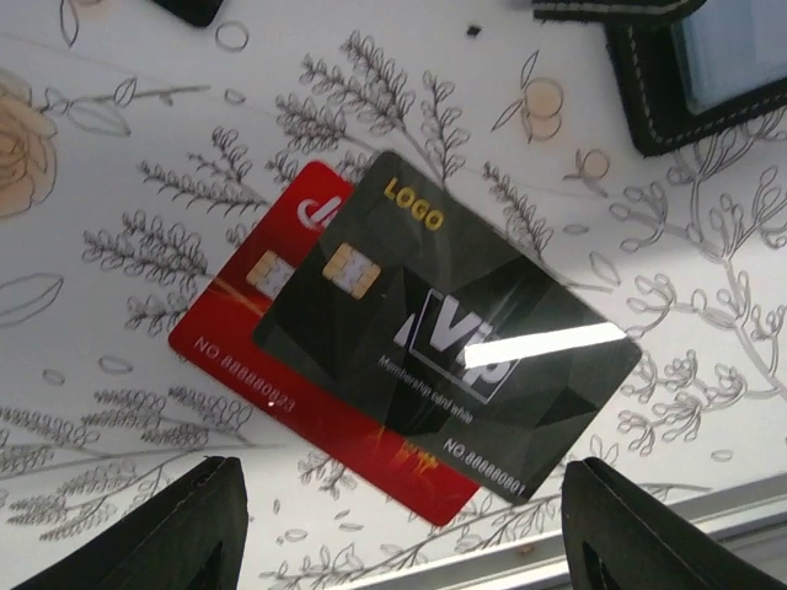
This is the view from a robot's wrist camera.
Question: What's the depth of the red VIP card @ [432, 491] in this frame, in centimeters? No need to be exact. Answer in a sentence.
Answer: Seen from the camera, the red VIP card @ [432, 491] lies at a depth of 14 centimeters.

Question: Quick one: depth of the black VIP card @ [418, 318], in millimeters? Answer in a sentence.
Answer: In this image, the depth of the black VIP card @ [418, 318] is roughly 126 millimeters.

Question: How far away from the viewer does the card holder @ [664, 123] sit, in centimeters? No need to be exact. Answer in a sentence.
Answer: The z-distance from the camera to the card holder @ [664, 123] is 12 centimeters.

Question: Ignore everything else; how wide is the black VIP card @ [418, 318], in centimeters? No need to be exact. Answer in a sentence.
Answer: The black VIP card @ [418, 318] has a width of 5 centimeters.

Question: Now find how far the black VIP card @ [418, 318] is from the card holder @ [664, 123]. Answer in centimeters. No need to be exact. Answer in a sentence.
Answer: The vector from the card holder @ [664, 123] to the black VIP card @ [418, 318] has a length of 7 centimeters.

